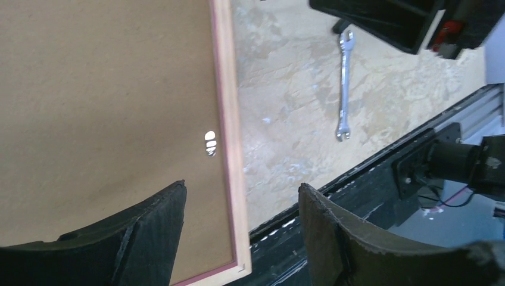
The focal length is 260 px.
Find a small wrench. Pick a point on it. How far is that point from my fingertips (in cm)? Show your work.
Where the fingertips would meet: at (242, 187), depth ≈ 14.8 cm
Small wrench: at (346, 43), depth ≈ 31.2 cm
Forward = object depth − fingertip depth = 31.2 − 14.8 = 16.4 cm
Right of the fingertips ≈ 11.8 cm
Down from the fingertips ≈ -15.0 cm
Total distance = √(forward² + right² + down²) = √(16.4² + 11.8² + (-15.0)²) = 25.2 cm
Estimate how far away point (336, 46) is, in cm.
31.0
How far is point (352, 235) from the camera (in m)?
0.075
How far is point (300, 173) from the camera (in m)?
0.306
